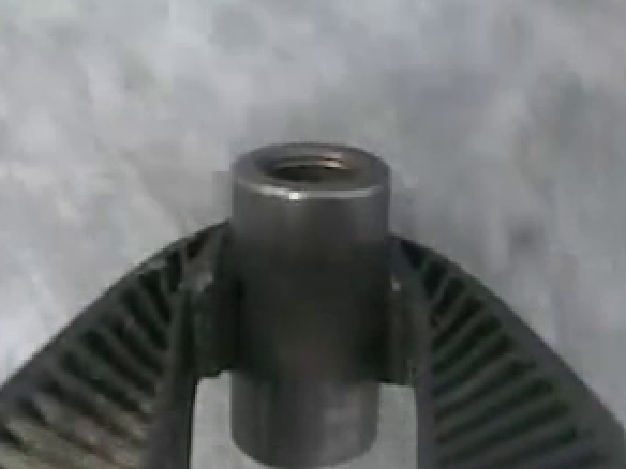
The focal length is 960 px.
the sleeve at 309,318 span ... 0.039 m.
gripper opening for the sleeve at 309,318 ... 0.019 m.
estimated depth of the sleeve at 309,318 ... 0.112 m.
